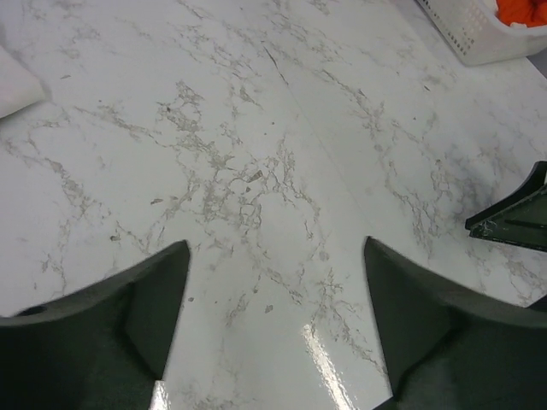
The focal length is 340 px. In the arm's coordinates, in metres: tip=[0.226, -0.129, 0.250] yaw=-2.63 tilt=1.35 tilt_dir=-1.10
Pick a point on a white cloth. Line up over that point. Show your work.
White cloth: pixel (21, 90)
Where the gripper would land: (240, 323)
Error right in the image ≈ -0.280 m
Error up in the image ≈ 0.258 m
Image right, in the arm's axes = (cos(yaw), sin(yaw)) = (cos(-2.63), sin(-2.63)) = (-0.872, -0.490)
Image up, in the arm's axes = (-sin(yaw), cos(yaw)) = (0.490, -0.872)
Move = error right × image right + error up × image up = -0.280 × (-0.872, -0.490) + 0.258 × (0.490, -0.872) = (0.371, -0.088) m
New position = tip + move = (0.226, -0.129) + (0.371, -0.088) = (0.597, -0.217) m
Length of the move = √(0.371² + (-0.088)²) = 0.381 m
Lined up before the move (within 0.02 m)? 0.381 ≥ 0.02, so no
